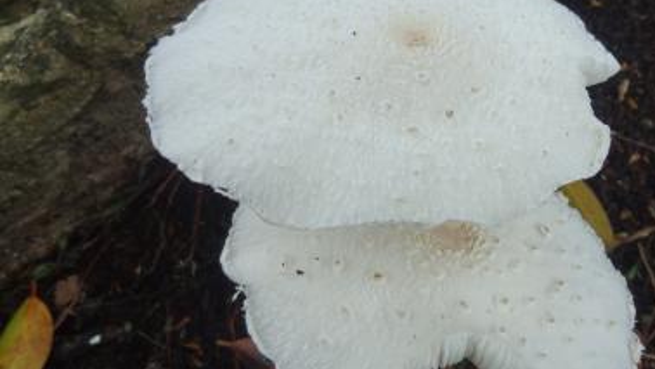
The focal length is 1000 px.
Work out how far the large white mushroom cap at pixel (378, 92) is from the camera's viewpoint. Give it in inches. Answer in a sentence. By my estimate, the large white mushroom cap at pixel (378, 92) is 13.3 inches from the camera.
